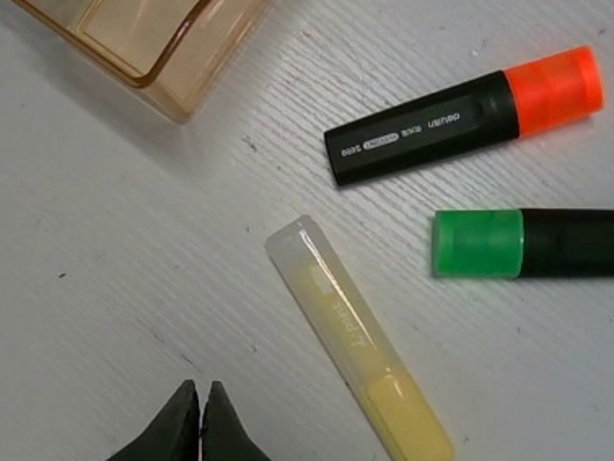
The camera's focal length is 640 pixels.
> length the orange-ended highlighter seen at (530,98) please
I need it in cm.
approximately 10.4 centimeters
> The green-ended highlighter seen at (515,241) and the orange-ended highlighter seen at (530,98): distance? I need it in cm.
approximately 5.5 centimeters
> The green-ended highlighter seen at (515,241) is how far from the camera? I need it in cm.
approximately 24.4 centimeters
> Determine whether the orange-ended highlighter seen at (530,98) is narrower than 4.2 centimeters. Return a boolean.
true
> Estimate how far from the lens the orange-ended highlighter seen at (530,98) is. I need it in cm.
approximately 24.1 centimeters
